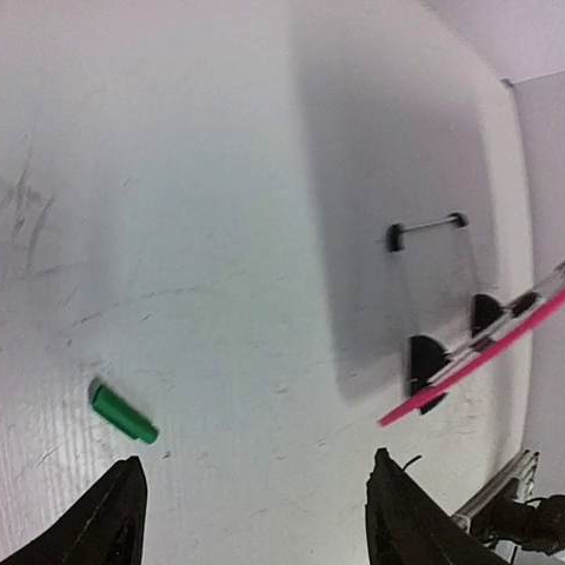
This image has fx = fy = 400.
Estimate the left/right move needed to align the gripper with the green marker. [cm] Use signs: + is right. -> -7.9
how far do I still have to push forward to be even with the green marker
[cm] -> 8.0
